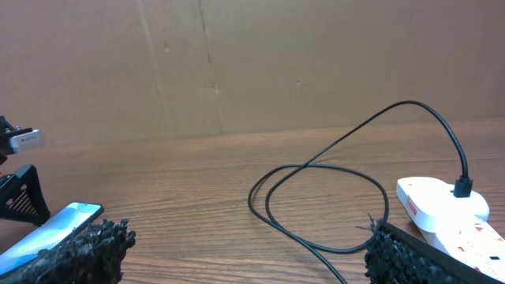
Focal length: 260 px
Q1. In image pixel coordinates, with x growing rightward, does the phone have a smaller x value than the connector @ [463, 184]?
A1. Yes.

Q2. If this photo were flipped top-to-bottom, on which side of centre would the connector be: right or left?
A2. Right.

Q3. Which way, right or left, should you tell someone standing behind the camera and facing the same way to turn so the phone is straight ahead?
A3. Left.

